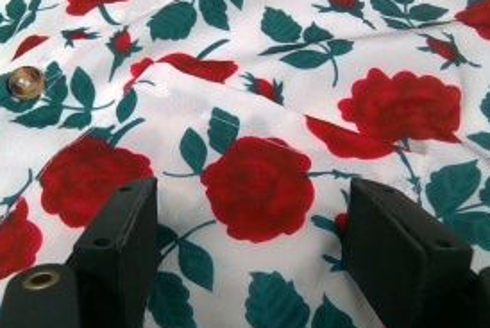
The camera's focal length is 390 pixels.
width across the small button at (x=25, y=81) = 13 mm
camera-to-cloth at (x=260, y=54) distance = 147 mm
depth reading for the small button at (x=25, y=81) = 136 mm
